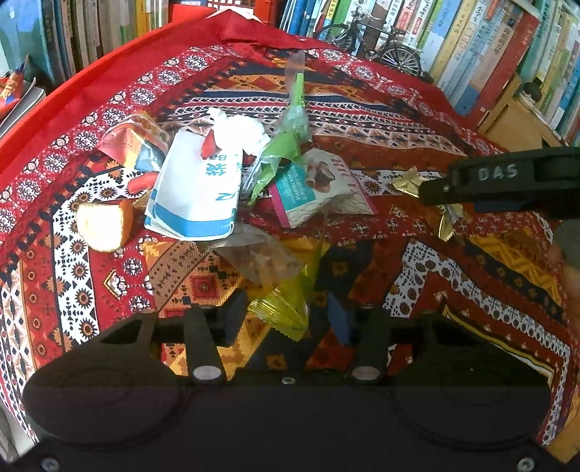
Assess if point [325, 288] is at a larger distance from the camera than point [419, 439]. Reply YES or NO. YES
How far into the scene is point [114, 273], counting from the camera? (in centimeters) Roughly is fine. 16
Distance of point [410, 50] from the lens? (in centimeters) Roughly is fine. 32
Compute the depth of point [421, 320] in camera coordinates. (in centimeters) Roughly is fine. 9
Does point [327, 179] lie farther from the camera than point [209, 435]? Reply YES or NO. YES
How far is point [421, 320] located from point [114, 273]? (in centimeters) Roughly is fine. 19
